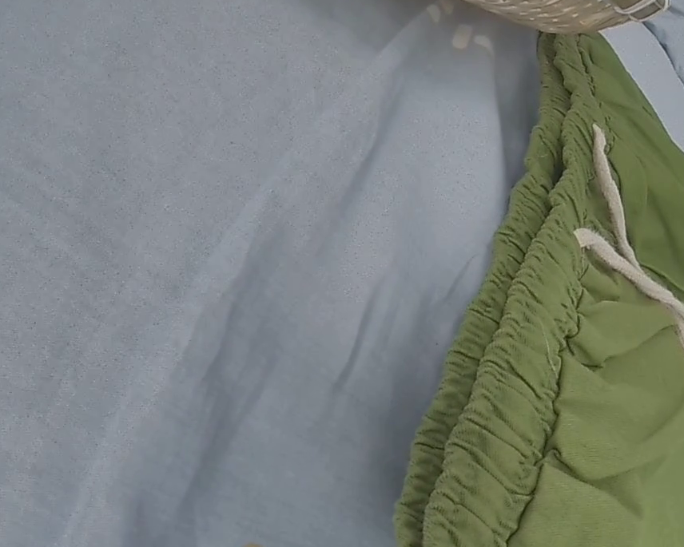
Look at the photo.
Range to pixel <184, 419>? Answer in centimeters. 9 cm from the camera.
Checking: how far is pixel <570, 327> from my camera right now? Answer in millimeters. 128 mm.
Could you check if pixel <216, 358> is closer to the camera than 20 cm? yes
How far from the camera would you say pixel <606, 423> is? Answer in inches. The depth is 4 in.
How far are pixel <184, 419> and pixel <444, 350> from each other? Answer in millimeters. Around 82 mm.
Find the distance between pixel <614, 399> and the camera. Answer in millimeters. Around 116 mm.
